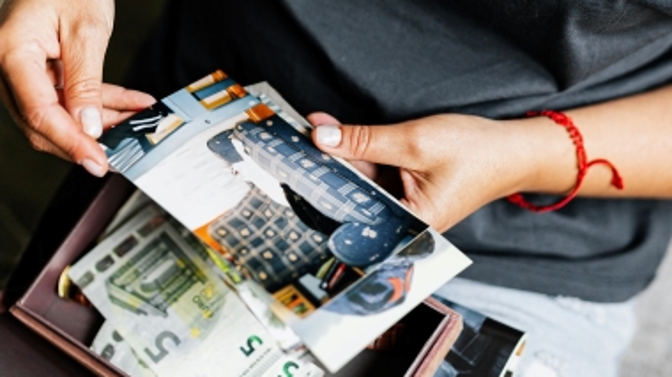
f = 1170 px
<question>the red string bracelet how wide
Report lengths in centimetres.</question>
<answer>Approx. 6.3 centimetres.</answer>
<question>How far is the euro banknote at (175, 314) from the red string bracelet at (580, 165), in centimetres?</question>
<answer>Approx. 22.4 centimetres.</answer>
